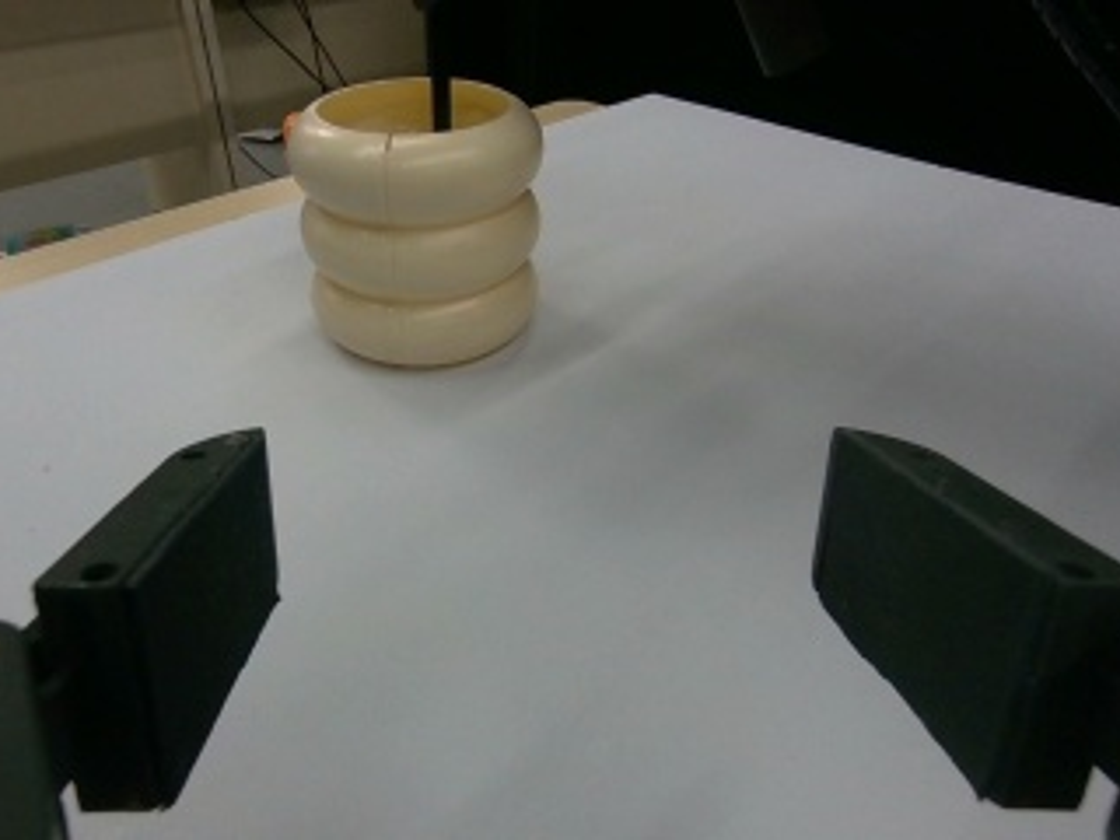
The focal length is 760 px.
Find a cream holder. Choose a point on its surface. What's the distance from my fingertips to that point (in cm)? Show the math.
Where the fingertips would meet: pixel (555, 462), depth ≈ 11.2 cm
Cream holder: pixel (421, 204), depth ≈ 27.4 cm
Forward = object depth - fingertip depth = 27.4 - 11.2 = 16.2 cm
Right of the fingertips ≈ -3.3 cm
Down from the fingertips ≈ -8.4 cm
Straight-line distance = √(forward² + right² + down²) = √(16.2² + (-3.3)² + (-8.4)²) = 18.5 cm
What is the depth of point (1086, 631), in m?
0.068
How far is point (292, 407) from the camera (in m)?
0.307
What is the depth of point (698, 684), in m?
0.206
